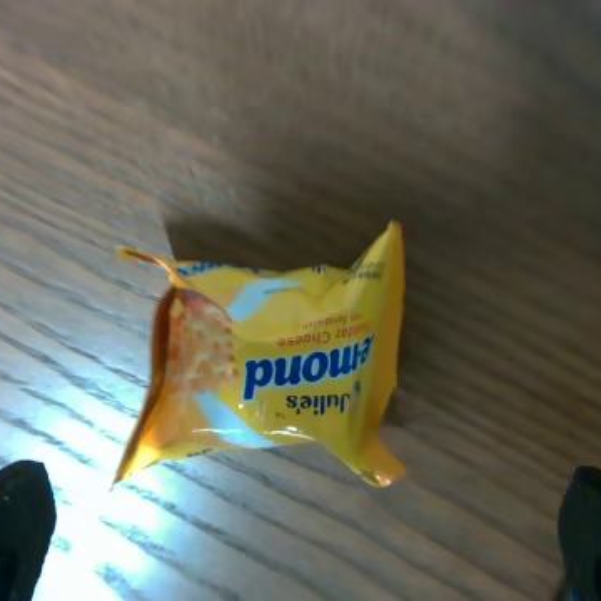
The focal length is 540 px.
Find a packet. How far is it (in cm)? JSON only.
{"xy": [274, 341], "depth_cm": 11.3}
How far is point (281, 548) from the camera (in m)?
0.16
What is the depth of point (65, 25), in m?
0.15
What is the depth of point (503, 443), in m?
0.15
